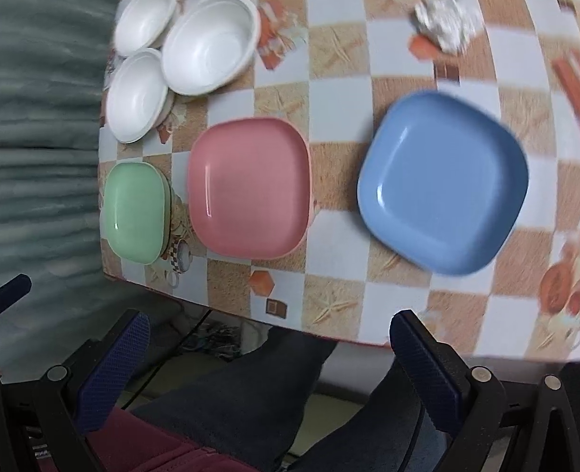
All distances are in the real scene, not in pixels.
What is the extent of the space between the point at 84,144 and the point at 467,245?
0.876 metres

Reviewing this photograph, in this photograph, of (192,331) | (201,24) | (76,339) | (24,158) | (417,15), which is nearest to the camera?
(417,15)

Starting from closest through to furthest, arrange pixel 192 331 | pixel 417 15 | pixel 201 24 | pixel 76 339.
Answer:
pixel 417 15 → pixel 201 24 → pixel 76 339 → pixel 192 331

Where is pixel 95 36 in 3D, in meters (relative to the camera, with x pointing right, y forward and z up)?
(-0.544, 0.554, 0.570)

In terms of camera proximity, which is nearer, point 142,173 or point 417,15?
point 417,15

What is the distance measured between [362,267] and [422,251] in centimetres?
6.7

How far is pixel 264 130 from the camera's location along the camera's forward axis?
328 millimetres

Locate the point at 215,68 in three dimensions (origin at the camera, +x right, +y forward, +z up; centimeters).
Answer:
(-9.7, 33.9, 22.3)

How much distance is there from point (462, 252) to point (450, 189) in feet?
0.206

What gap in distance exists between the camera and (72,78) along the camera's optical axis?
0.549 metres

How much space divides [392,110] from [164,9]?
16.40 inches

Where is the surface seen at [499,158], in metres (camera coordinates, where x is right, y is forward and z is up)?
(0.200, 0.220, 0.070)

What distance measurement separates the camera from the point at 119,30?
0.376 metres

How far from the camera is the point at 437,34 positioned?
8.54 inches

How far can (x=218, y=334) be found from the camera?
1199mm

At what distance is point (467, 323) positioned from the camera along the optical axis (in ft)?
0.867

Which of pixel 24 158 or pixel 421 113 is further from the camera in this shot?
pixel 24 158

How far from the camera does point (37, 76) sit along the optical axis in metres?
0.454

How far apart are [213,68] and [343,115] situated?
195 millimetres

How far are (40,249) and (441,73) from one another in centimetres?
90.6

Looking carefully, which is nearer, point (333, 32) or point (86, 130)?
point (333, 32)

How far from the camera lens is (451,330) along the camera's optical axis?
274 mm

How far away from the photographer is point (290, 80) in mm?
301
